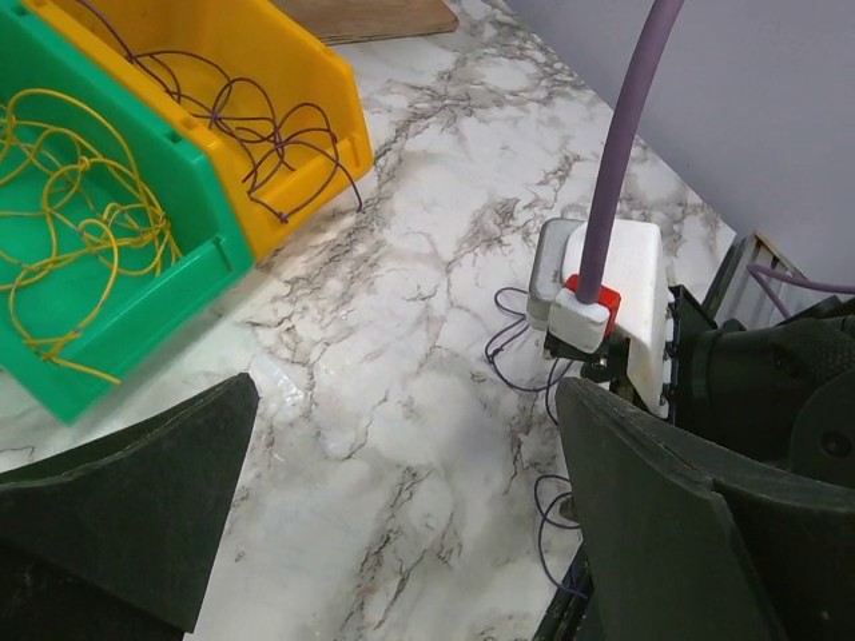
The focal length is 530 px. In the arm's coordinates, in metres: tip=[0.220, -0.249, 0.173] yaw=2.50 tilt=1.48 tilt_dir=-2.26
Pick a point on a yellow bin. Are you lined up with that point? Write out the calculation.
Yellow bin: at (247, 36)
Spot straight below the gripper: (287, 519)
Offset right in the image ≈ -0.084 m
Offset up in the image ≈ 0.268 m
Image right, in the arm's axes = (cos(yaw), sin(yaw)) = (cos(2.50), sin(2.50)) = (-0.801, 0.598)
Image up, in the arm's axes = (-sin(yaw), cos(yaw)) = (-0.598, -0.801)
Move = offset right × image right + offset up × image up = -0.084 × (-0.801, 0.598) + 0.268 × (-0.598, -0.801) = (-0.093, -0.265) m
Target = tip + move = (0.220, -0.249) + (-0.093, -0.265) = (0.127, -0.514) m
Length of the move = √((-0.093)² + (-0.265)²) = 0.281 m
Lined up (within 0.02 m)? 0.281 ≥ 0.02, so no
